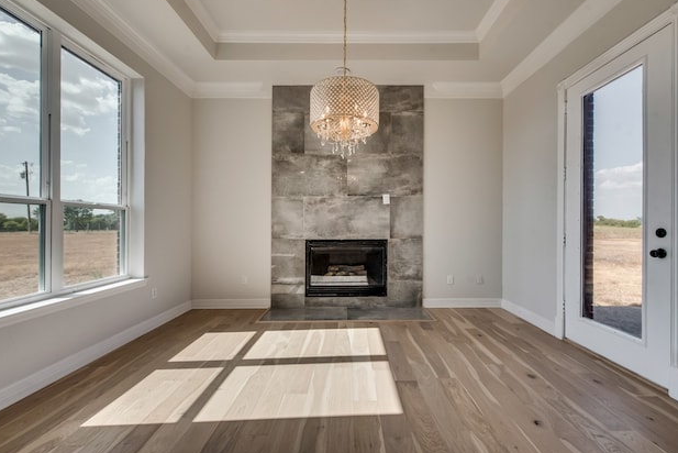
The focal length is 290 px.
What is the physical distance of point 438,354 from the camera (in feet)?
7.88

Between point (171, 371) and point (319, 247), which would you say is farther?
point (319, 247)

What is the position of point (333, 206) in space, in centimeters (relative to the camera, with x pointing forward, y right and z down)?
(379, -7, -26)

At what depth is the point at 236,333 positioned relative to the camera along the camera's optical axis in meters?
2.90

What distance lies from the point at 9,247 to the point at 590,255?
4313mm

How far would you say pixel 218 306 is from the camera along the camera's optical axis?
3755 millimetres

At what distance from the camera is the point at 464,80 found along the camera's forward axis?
3.66 m

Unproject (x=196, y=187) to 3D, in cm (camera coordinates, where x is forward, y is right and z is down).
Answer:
(379, -184, -51)

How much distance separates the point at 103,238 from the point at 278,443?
93.2 inches

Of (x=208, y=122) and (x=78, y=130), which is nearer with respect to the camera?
(x=78, y=130)

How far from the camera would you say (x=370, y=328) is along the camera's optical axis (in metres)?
3.05

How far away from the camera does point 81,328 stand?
221 cm

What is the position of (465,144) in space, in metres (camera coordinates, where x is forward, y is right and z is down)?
(3.81, 1.66, -1.08)

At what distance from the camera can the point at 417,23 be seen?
2993 millimetres

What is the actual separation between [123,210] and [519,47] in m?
4.28

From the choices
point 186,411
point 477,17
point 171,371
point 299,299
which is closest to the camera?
point 186,411

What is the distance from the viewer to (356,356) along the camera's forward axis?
2376 mm

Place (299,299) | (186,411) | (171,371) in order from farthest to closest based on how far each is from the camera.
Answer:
1. (299,299)
2. (171,371)
3. (186,411)

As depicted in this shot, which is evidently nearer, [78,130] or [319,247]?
[78,130]

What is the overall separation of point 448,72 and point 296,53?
5.91 ft

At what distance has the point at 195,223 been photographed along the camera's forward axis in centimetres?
379

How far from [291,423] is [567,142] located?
3227mm

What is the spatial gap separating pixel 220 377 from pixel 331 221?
2197 mm
